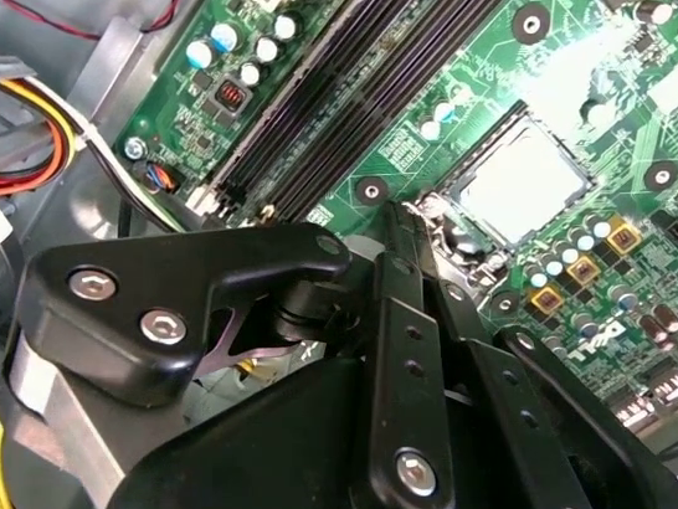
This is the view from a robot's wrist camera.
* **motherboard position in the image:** 610,44
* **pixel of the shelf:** not visible
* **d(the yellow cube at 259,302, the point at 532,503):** not in this picture
